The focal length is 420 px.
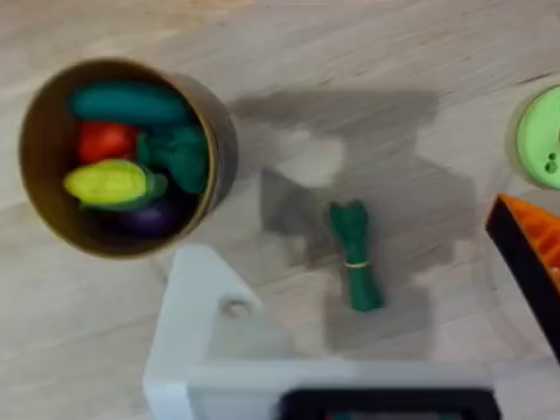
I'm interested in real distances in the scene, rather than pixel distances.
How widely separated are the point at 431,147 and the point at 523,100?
9.0 centimetres

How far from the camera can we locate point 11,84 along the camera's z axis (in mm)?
420

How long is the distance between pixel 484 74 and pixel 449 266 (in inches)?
6.92

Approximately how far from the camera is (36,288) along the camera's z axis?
41.6cm

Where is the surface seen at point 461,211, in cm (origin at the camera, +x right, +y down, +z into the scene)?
(16.4, 0.2, 37.9)

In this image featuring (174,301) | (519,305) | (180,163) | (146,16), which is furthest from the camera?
(146,16)

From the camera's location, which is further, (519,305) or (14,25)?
(14,25)

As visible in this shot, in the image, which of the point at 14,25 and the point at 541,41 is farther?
the point at 14,25

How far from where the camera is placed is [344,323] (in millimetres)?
388

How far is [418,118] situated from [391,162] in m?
0.047

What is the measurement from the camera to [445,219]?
380 mm

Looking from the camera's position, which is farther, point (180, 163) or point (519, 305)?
point (519, 305)

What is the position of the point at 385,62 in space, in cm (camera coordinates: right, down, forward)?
(9.7, -13.5, 38.7)

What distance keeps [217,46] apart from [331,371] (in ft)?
1.183

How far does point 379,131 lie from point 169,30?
0.718ft

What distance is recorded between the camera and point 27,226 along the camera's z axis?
0.418m

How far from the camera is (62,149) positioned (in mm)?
349

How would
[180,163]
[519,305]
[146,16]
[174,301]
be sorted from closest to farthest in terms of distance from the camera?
1. [174,301]
2. [180,163]
3. [519,305]
4. [146,16]

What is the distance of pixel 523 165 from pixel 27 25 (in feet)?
1.577

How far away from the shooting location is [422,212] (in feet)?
1.254

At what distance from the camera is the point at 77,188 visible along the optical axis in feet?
1.098

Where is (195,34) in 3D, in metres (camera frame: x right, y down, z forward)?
(-0.079, -0.165, 0.403)

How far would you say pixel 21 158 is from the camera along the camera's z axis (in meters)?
0.314
